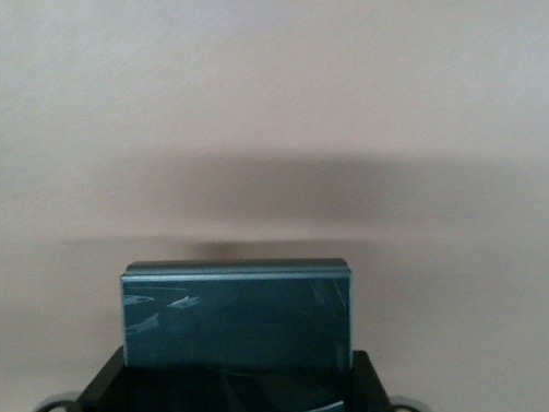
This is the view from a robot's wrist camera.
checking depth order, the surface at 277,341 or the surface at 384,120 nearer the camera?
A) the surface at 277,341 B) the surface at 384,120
A) the surface at 277,341
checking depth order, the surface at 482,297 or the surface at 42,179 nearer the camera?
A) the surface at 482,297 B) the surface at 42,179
B) the surface at 42,179
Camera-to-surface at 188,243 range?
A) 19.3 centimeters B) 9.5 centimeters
A) 19.3 centimeters
